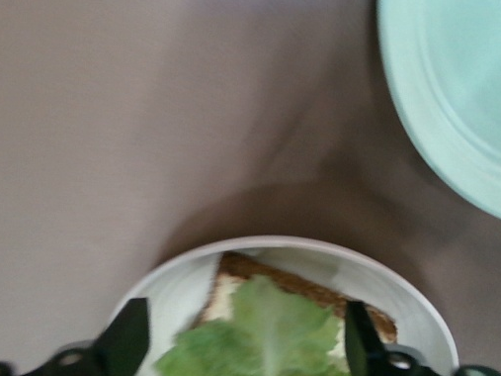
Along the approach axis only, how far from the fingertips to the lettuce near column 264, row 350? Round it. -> approximately 2 centimetres
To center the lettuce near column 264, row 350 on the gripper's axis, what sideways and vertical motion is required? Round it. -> right by 1 centimetre, down by 3 centimetres
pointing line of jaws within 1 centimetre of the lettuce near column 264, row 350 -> no
